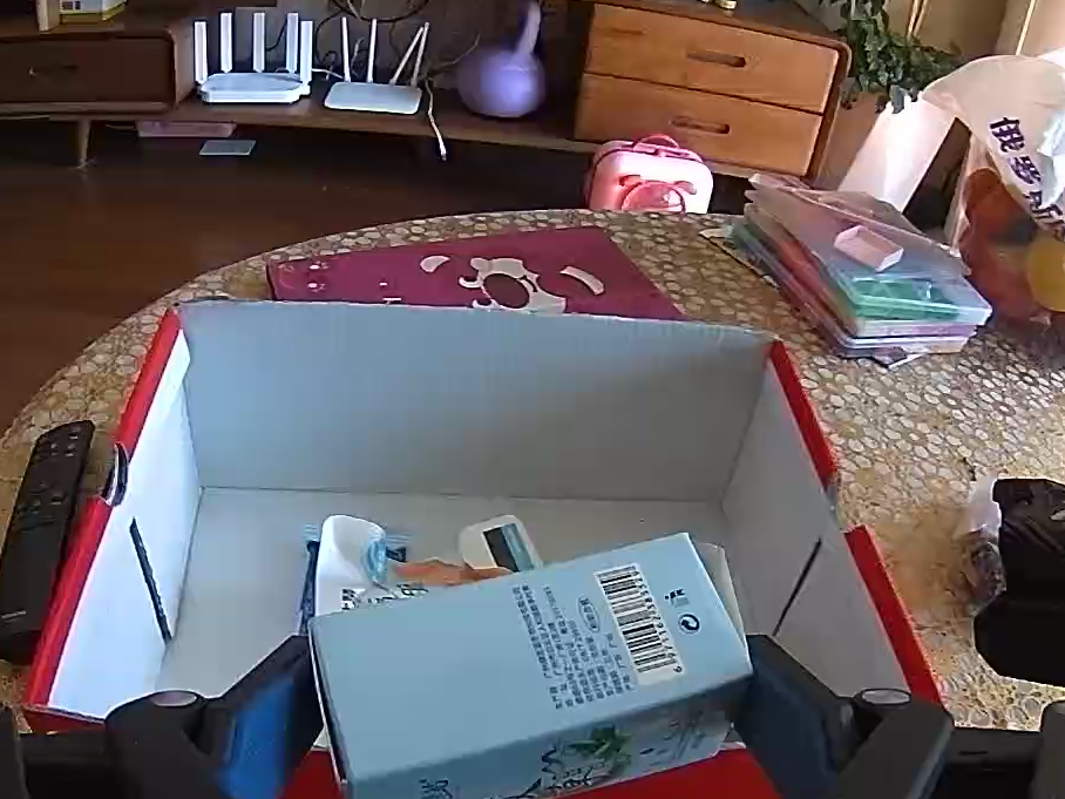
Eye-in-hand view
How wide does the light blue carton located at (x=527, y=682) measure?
1.5 inches
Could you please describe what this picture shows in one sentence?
A gripper holds a light blue carton over an open red and white box on a round table with a pebble-like pattern, with a wooden cabinet in the background.
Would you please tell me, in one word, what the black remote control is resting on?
Table
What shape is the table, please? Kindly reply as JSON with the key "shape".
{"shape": "round"}
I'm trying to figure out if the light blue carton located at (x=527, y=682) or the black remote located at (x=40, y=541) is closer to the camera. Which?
the light blue carton
